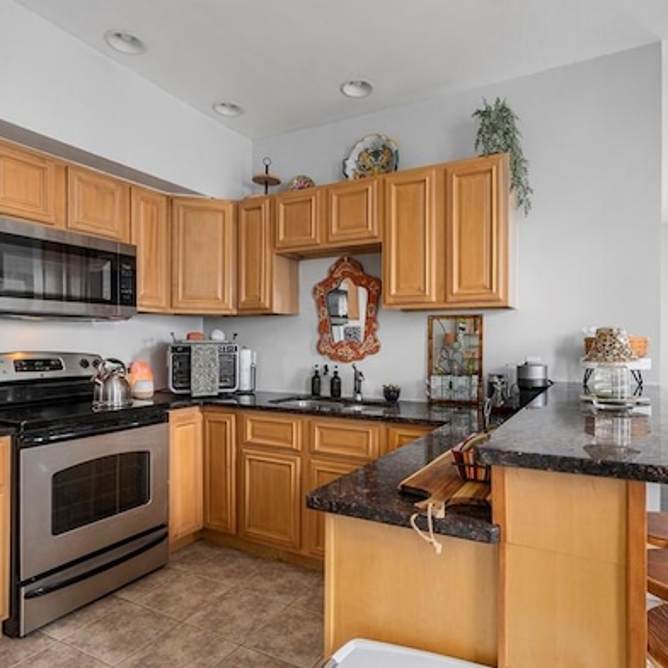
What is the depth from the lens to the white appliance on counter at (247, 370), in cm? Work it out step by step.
Opposite edges: (247, 347), (247, 393)
Physical span across the view ≈ 33.6 cm
Apparent span = 393 - 347 = 46 px
Focal length ≈ 480 px
Depth = focal length × physical span / apparent span = 480 × 33.6 / 46 = 350.6 cm
